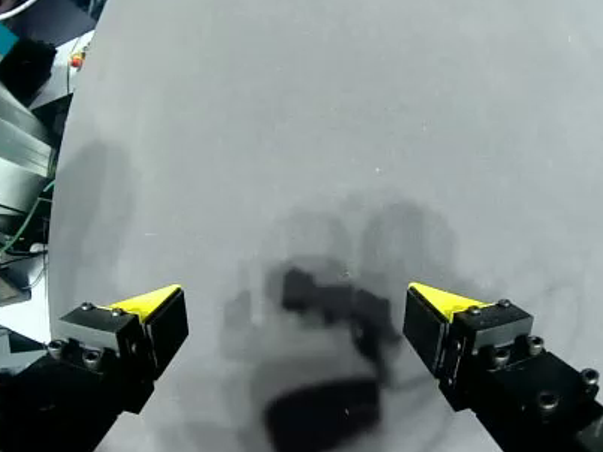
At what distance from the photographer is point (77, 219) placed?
28.0cm

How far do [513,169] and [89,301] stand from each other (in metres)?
0.419

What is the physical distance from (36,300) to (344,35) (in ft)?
2.559

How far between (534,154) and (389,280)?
176 millimetres

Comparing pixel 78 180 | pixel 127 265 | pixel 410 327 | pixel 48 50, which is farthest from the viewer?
pixel 48 50

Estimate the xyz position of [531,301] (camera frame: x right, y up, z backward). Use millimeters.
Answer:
(192, -72, -211)

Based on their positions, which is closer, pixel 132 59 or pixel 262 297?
pixel 262 297

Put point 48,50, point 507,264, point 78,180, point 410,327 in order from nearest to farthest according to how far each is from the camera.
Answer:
point 410,327, point 507,264, point 78,180, point 48,50

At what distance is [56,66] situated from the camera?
0.623 meters

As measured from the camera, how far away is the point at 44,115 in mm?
626

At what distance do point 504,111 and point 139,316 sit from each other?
0.308 m

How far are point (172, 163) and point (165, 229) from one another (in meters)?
0.061

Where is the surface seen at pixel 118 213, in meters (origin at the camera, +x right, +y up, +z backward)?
(-0.177, 0.007, -0.273)

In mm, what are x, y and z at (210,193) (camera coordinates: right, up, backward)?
(-78, 26, -261)

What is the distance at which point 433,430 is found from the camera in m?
0.208

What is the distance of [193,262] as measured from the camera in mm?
255

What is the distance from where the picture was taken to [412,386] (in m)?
0.217

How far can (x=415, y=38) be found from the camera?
0.839 feet

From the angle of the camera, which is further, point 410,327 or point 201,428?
point 201,428

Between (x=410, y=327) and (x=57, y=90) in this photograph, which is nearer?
(x=410, y=327)

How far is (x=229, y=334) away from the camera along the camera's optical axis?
243 mm

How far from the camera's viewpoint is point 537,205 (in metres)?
0.220

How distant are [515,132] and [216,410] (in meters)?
0.358
